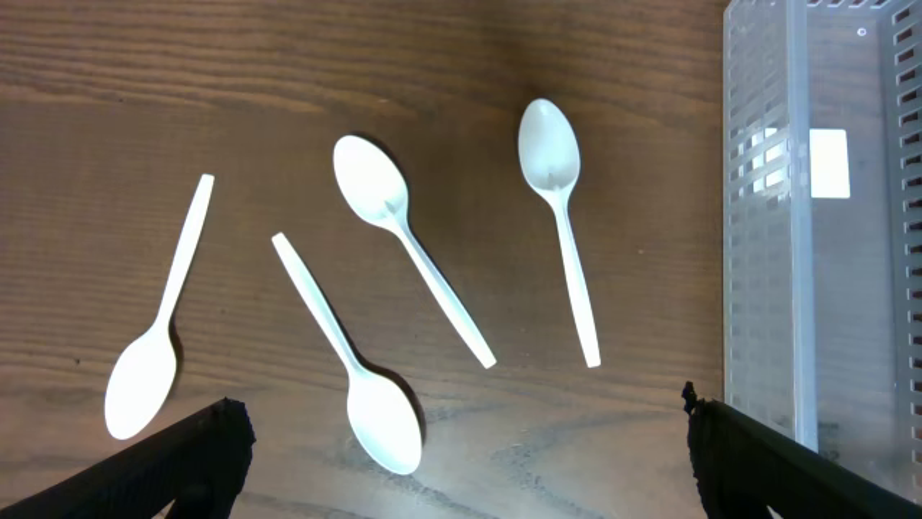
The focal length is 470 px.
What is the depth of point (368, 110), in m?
0.311
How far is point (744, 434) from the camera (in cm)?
7.7
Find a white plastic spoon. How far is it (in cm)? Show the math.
Pixel: (549, 150)
Edges: (538, 99), (591, 366)
Span in the image = √((591 - 538)² + (366 - 99)²) = 272 px
Real span ≈ 17.1 cm
Depth = focal length · real span / span in the image = 470 · 17.1 / 272 = 29.5 cm
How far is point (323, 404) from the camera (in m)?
0.293
